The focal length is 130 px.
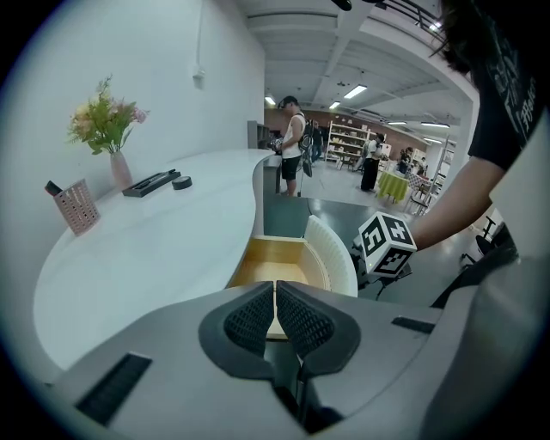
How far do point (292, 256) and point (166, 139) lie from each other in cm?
84.3

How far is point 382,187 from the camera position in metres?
2.366

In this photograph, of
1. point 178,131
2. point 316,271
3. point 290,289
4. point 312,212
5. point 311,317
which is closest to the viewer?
point 311,317

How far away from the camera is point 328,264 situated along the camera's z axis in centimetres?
25.6

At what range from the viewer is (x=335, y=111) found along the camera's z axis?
4.076 m

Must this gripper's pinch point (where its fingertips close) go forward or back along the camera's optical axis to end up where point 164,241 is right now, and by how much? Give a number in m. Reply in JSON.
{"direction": "forward", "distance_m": 0.028}

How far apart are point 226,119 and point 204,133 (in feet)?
1.293

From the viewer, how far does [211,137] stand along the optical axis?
0.910m

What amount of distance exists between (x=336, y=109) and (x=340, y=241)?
6240mm

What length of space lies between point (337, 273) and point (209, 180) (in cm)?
36.7

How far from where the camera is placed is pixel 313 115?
14.186ft

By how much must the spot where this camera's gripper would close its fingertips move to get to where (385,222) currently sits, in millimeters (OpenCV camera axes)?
(163, -46, 54)

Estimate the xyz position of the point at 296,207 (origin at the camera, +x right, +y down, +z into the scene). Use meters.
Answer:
(0.303, -0.133, 1.774)

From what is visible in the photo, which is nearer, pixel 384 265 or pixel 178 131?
pixel 384 265

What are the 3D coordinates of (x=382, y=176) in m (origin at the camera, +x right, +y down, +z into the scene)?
(2.452, -0.917, 2.370)

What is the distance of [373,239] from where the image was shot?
6.97 inches

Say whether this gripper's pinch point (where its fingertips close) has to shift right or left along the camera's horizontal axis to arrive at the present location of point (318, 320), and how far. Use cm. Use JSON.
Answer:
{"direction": "right", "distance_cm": 1.7}

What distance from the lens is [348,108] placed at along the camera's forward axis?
3881 millimetres

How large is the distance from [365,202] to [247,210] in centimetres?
303.4

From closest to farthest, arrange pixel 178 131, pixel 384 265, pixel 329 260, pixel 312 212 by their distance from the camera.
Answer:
pixel 384 265
pixel 329 260
pixel 178 131
pixel 312 212

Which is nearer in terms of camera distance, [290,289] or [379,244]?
[290,289]

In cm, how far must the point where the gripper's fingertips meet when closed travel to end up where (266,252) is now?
27.1

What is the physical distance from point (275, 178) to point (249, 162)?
1.554 m

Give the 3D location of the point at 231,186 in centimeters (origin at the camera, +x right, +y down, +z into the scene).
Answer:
(-9.6, -7.1, 28.3)

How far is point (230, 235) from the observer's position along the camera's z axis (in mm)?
154

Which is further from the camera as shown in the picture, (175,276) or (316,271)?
(316,271)

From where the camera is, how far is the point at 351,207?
1866 millimetres
